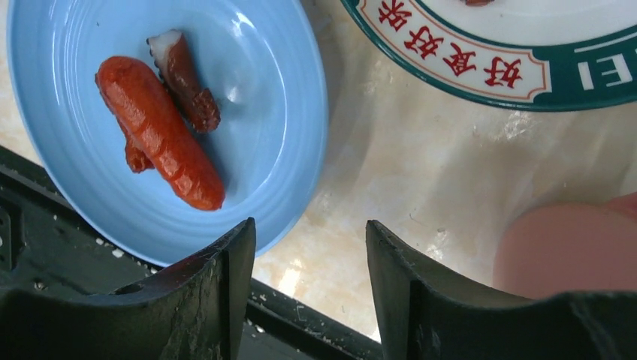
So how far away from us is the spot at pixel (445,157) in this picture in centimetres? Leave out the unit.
16.8
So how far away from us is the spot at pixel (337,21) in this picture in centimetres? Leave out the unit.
16.1
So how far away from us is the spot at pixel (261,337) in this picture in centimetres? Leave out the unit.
24.4
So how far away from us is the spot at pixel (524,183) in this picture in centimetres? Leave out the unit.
16.2
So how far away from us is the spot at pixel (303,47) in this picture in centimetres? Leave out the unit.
14.8
